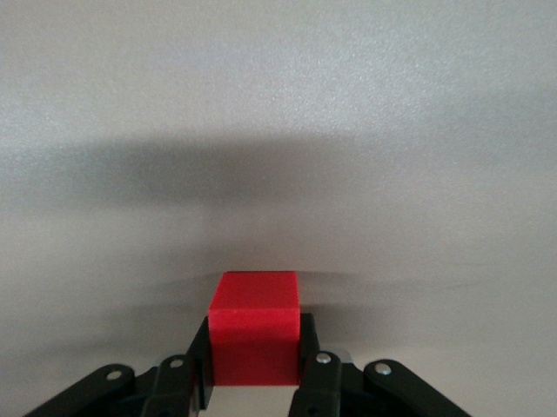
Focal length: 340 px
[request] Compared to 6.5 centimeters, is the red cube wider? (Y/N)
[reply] N
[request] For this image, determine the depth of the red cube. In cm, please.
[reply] 12.5 centimeters
